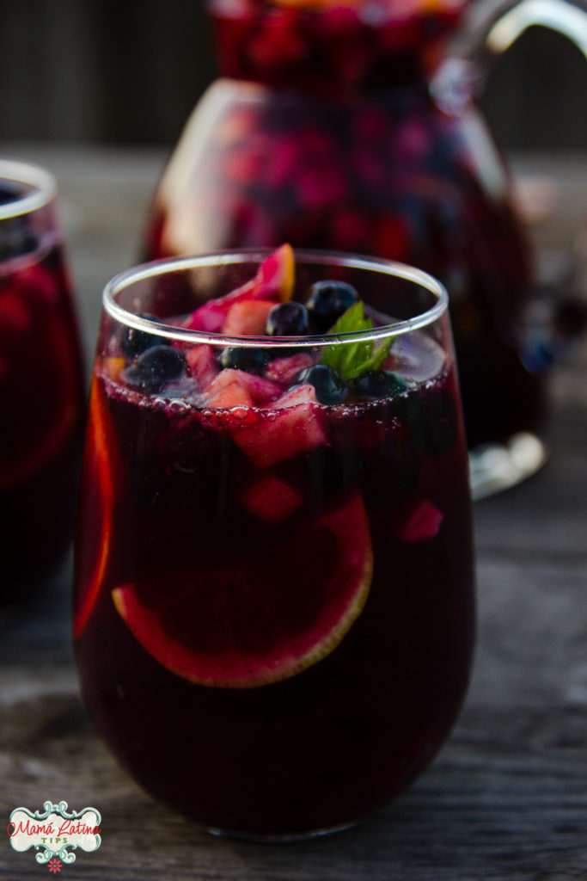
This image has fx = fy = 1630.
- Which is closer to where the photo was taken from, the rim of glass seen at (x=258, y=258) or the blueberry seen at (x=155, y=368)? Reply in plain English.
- Out of the rim of glass seen at (x=258, y=258) and the blueberry seen at (x=155, y=368), closest to the camera is the blueberry.
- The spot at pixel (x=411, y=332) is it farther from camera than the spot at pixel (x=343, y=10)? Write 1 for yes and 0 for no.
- 0
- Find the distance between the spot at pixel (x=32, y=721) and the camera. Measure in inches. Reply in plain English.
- In this image, the depth of the spot at pixel (x=32, y=721) is roughly 16.7 inches.
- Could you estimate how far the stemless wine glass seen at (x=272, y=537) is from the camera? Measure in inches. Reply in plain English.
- The photo places the stemless wine glass seen at (x=272, y=537) at a depth of 13.4 inches.
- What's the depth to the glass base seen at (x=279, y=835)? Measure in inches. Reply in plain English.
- Along the camera's viewing axis, the glass base seen at (x=279, y=835) is 14.6 inches out.
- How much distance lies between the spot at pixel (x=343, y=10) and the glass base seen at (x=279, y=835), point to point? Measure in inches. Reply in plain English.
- The spot at pixel (x=343, y=10) and the glass base seen at (x=279, y=835) are 9.6 inches apart.
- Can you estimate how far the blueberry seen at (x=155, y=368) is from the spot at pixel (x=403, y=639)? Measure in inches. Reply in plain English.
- The actual distance between the spot at pixel (x=403, y=639) and the blueberry seen at (x=155, y=368) is close to 3.1 inches.
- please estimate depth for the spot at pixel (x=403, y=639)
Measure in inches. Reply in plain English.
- In camera coordinates, the spot at pixel (x=403, y=639) has a depth of 14.1 inches.
